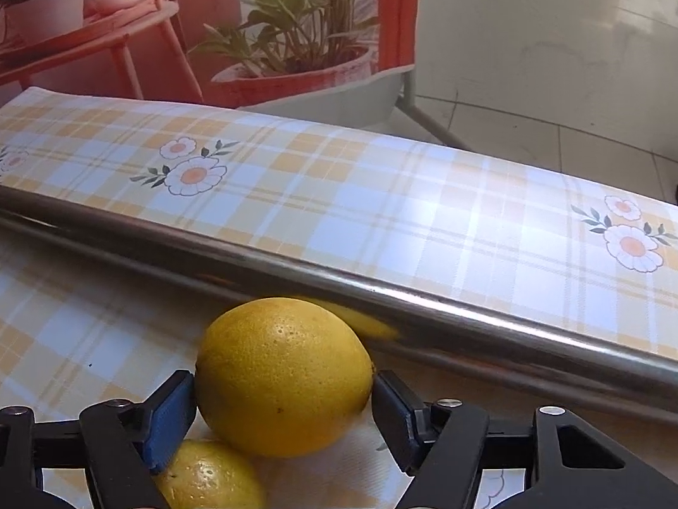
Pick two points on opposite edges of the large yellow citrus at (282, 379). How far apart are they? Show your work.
Actual size ~ 4.9 cm
Opposite edges: (267, 458), (299, 300)
Apparent size = sqrt((299 - 267)**2 + (458 - 300)**2) = 161 px
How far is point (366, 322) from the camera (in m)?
0.180
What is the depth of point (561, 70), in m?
0.975
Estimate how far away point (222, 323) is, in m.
0.139
